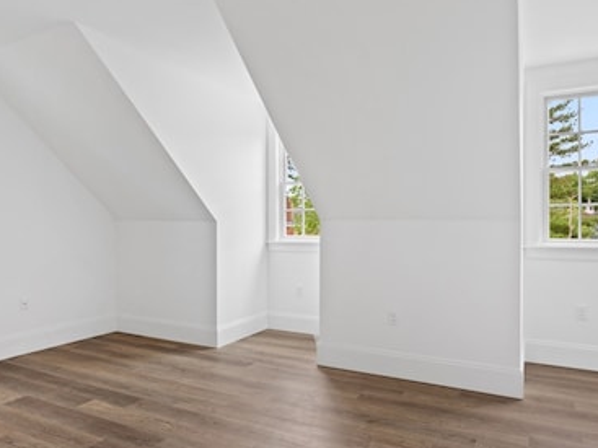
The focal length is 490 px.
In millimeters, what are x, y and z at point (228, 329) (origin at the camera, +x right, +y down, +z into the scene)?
(-733, 1093, 4970)

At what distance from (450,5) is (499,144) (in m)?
1.01

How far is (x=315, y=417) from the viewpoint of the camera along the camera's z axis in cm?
312

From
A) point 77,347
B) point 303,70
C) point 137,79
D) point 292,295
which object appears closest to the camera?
point 303,70

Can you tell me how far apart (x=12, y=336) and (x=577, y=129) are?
17.7 feet

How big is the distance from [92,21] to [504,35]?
8.88ft

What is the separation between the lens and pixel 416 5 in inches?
110

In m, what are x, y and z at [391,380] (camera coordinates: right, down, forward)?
(0.71, 1.23, 3.90)

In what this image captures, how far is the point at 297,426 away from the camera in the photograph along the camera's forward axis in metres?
2.98

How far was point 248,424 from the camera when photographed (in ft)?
9.81

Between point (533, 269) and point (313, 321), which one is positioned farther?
point (313, 321)

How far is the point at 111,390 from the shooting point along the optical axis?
11.6 ft

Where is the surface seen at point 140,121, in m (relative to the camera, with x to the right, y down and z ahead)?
(-1.35, -0.87, 4.05)

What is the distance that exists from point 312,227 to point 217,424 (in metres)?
3.00

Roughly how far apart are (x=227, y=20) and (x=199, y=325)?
300 centimetres

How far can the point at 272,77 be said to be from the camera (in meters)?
3.35

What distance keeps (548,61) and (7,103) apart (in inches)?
189

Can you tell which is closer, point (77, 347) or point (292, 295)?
point (77, 347)

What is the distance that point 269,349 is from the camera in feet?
15.6

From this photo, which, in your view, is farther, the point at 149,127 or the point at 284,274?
the point at 284,274

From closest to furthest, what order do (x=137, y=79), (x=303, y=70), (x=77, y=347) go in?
(x=303, y=70)
(x=137, y=79)
(x=77, y=347)

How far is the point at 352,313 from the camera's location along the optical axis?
418 cm

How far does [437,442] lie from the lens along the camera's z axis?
2806mm
